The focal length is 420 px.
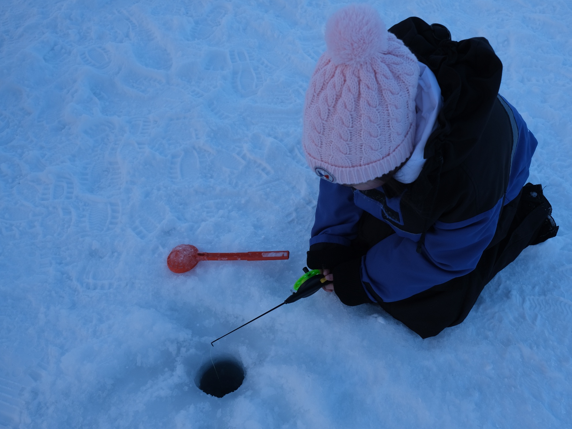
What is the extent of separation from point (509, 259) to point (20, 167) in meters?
2.36

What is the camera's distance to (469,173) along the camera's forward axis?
1.13m

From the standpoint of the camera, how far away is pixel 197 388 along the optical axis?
5.25ft

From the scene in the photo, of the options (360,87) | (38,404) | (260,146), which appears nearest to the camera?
(360,87)

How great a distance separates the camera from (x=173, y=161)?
7.41ft

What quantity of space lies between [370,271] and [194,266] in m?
0.76

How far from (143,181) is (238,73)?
39.3 inches

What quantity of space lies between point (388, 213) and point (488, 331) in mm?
703

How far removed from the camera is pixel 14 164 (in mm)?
2235

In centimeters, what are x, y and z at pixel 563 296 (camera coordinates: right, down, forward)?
(116, 34, 172)

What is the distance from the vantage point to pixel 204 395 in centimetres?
158

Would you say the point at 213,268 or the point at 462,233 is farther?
the point at 213,268

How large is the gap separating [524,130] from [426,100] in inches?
23.2

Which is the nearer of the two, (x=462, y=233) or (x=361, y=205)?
(x=462, y=233)

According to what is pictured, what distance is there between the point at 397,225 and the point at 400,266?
0.52ft

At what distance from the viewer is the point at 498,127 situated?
1.17 meters

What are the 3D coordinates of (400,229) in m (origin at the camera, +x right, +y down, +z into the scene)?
(0.39, 0.05, 1.42)

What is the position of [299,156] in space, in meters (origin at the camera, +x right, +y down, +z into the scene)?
(0.07, -0.32, 2.29)

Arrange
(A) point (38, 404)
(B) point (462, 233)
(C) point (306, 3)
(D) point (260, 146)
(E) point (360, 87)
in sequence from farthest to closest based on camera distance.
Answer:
(C) point (306, 3)
(D) point (260, 146)
(A) point (38, 404)
(B) point (462, 233)
(E) point (360, 87)

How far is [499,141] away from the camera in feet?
3.82

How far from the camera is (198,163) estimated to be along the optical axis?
2247 millimetres

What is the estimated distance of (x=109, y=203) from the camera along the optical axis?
2.09 metres

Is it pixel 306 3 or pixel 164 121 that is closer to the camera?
pixel 164 121
